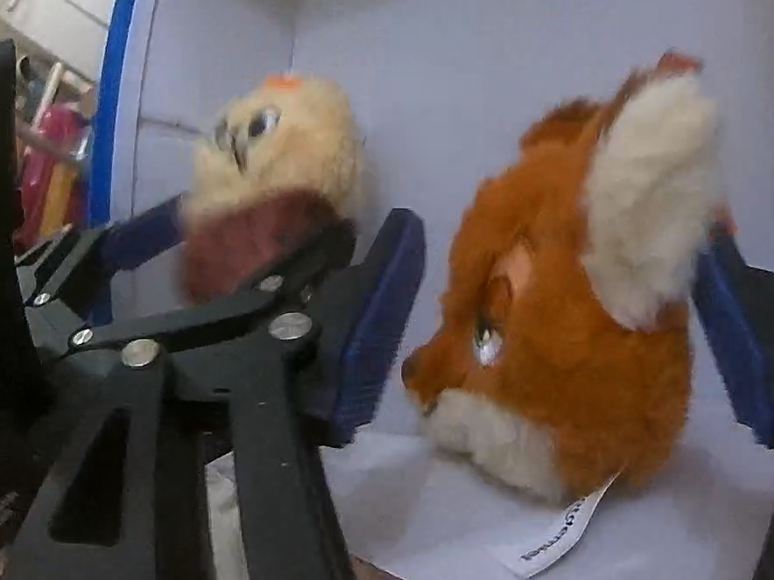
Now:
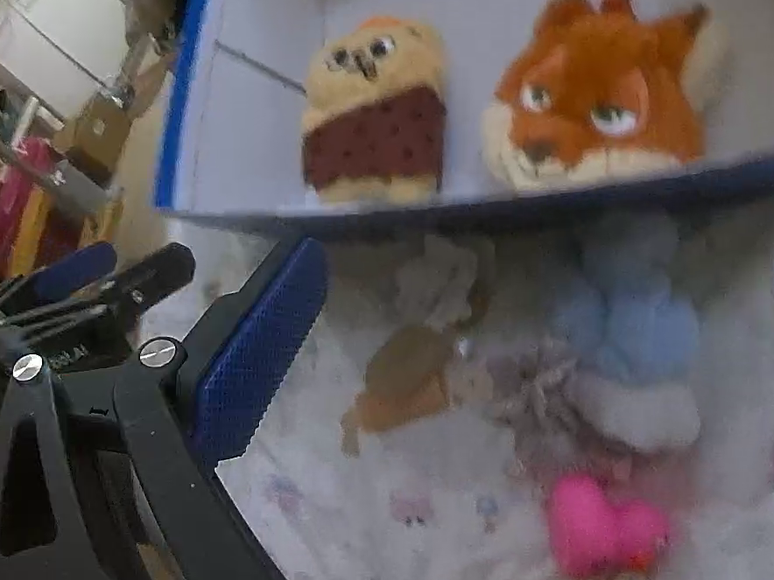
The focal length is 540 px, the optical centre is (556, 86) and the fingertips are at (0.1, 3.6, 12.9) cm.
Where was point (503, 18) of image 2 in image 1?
[511, 77]
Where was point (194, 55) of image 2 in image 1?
[114, 111]
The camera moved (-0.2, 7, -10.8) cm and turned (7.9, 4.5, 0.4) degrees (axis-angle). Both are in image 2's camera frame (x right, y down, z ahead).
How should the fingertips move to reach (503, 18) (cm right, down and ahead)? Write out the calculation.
Match in image 1: (511, 77)
Lens distortion: small
Without the rotation = (511, 77) rotated by (-7.9, -4.5, -0.4) degrees = (468, 153)
Parallax in y = 153 - 18 = 135 px
Pixels from centre = 153 - 86 = 67 px
Depth = (focal length * move down - pixels from centre * move ahead) / parallax = (540 * 7 - 67 * (-10.8)) / 135 = (3780 - (-723.6)) / 135 = 4503.6 / 135 = 33.4 cm
Right of the camera = (x - centre x) * depth / focal length = (503 - 556) * 33.4 / 540 = -3.3 cm
Down from the camera = (y - centre y) * depth / focal length = (18 - 86) * 33.4 / 540 = -4.2 cm
From the fingertips = (right, down, depth) - fingertips = (-3.3, -4.2, 33.4) - (0.1, 3.6, 12.9) = (-3.4, -7.8, 20.5) cm
If I closed now, would that point be between the fingertips? no
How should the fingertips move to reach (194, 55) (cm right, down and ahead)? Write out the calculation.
Match in image 1: (114, 111)
Lens distortion: too large to triangulate
Estimated depth ≈ 27.2 cm
Right of the camera ≈ -21.8 cm
Down from the camera ≈ -1.9 cm
From the fingertips = (right, down, depth) - fingertips = (-21.8, -1.9, 27.2) - (0.1, 3.6, 12.9) = (-21.9, -5.5, 14.3) cm
If I closed now, would that point be between the fingertips? no
